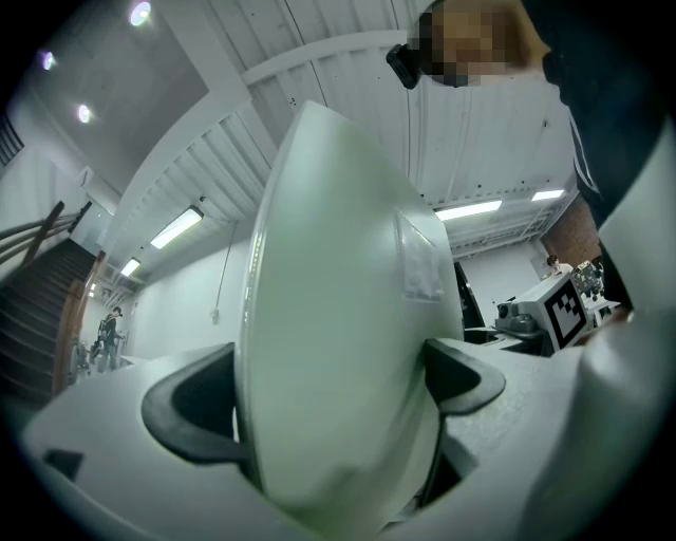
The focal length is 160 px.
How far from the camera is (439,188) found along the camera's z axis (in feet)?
6.405

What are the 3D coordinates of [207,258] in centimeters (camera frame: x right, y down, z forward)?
(-177.5, -14.0, 182.1)

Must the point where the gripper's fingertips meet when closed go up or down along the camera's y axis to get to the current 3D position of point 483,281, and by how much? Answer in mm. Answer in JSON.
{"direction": "down", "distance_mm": 294}

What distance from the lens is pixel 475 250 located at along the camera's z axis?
336.5cm

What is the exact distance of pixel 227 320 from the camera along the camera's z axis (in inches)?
51.10

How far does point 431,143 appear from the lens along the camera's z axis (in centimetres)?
137.7

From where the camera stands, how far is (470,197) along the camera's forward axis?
2.109 metres

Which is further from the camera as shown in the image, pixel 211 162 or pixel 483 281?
pixel 483 281

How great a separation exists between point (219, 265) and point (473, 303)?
505.6 centimetres

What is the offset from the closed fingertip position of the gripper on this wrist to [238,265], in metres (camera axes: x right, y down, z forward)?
(-1.090, -0.085, 1.461)

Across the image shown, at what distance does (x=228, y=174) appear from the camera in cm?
139.0

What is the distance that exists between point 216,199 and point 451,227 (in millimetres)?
3975

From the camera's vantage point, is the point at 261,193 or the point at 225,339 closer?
the point at 225,339

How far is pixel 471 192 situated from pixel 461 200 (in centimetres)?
22.0

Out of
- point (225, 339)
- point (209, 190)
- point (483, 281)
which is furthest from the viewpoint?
point (483, 281)

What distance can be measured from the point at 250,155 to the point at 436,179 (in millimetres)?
2288

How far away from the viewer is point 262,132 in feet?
3.631

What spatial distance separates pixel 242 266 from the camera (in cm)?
154.4

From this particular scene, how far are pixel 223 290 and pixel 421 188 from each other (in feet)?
9.118

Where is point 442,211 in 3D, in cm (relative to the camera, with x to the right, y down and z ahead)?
(131.4, -71.7, 173.9)

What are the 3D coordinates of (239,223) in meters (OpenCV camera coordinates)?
(-1.354, -0.623, 1.949)

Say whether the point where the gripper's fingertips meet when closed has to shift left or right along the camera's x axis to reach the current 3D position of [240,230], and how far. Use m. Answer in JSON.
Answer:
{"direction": "left", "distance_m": 1.277}

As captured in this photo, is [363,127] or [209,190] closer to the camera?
[363,127]

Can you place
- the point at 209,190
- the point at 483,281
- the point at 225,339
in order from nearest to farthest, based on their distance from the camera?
the point at 225,339 < the point at 209,190 < the point at 483,281

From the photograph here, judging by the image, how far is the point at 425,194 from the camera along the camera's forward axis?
6.678ft

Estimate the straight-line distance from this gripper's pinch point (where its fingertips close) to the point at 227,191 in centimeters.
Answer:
218.3

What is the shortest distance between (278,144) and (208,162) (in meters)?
0.827
